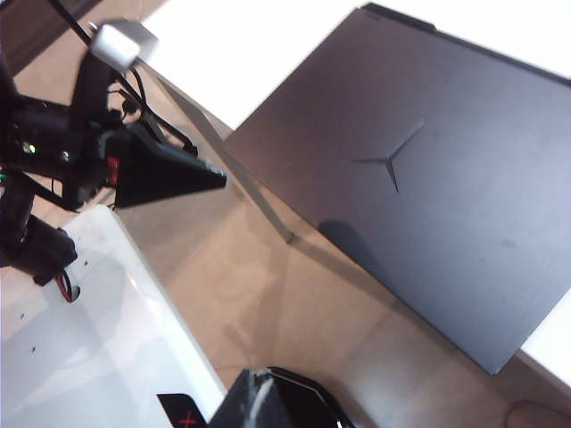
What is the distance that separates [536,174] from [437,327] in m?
0.15

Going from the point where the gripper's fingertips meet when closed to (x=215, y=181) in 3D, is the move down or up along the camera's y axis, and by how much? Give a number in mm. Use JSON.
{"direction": "up", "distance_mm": 63}

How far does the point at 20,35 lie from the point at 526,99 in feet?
8.54

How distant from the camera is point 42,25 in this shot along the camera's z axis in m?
2.21

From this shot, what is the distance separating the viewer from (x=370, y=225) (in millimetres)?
368

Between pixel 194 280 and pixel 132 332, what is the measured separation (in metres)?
0.92

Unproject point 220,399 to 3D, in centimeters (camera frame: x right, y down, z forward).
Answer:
(-6.2, 16.6, 36.1)

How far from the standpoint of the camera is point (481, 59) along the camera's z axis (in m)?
0.41

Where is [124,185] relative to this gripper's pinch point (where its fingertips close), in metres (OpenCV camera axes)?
(-0.118, -0.058, 0.214)

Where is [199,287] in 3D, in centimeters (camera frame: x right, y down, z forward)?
(-29.1, 23.9, 129.5)

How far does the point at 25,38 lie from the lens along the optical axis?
2191mm

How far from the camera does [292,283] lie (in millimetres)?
1197

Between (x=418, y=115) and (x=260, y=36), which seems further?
(x=260, y=36)

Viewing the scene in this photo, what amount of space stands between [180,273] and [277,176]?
1.01 meters

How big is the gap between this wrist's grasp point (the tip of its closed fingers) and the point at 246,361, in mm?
1115

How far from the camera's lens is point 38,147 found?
0.29m

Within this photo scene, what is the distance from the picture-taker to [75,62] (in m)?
2.10

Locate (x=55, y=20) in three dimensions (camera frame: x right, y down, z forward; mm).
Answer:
(-1296, -1059, 2240)

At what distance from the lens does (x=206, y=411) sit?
0.36 m

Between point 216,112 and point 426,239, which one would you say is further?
point 216,112

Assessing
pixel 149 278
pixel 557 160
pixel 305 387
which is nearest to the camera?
pixel 557 160

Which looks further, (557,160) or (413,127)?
(413,127)

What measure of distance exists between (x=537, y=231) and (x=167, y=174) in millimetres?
292

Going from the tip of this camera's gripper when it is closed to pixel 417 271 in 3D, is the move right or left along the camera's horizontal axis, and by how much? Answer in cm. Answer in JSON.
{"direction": "right", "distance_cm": 11.3}

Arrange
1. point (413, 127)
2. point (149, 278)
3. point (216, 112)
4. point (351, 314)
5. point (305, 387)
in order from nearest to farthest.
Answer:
1. point (413, 127)
2. point (149, 278)
3. point (216, 112)
4. point (305, 387)
5. point (351, 314)

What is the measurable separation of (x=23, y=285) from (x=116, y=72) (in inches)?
13.95

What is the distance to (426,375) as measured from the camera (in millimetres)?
978
